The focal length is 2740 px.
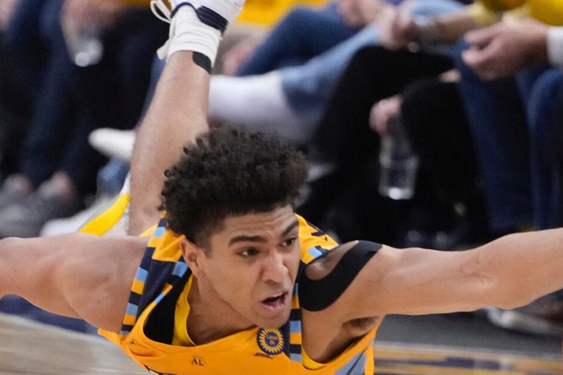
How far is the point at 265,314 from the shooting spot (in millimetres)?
6050

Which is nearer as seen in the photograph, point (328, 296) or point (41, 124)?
point (328, 296)

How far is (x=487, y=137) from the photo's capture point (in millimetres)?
11662

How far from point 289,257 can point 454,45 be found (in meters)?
6.44

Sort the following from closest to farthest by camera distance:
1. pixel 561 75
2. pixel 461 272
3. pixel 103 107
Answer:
pixel 461 272
pixel 561 75
pixel 103 107

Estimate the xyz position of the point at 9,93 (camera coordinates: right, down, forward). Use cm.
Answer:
(-184, -64, 1854)

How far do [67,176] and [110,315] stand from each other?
991 cm

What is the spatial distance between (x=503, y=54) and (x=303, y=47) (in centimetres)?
265

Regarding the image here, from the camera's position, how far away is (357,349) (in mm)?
6337

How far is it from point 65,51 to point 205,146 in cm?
1029

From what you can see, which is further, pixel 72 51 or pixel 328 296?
pixel 72 51

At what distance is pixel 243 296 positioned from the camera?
604 centimetres

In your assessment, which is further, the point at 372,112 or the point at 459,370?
the point at 372,112

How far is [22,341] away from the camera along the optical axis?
29.5 ft

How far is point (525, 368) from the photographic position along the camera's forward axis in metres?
9.11

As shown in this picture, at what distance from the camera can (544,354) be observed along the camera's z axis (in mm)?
9892

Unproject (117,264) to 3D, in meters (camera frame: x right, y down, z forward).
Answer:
(-0.40, 0.19, 6.67)

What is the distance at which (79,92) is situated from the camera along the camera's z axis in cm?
1621

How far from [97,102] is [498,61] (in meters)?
5.58

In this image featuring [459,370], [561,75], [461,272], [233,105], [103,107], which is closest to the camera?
[461,272]

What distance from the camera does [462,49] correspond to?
11438 mm

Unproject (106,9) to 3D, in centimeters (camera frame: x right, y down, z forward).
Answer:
(-100, -102, 1567)

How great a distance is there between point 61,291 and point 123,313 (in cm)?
22
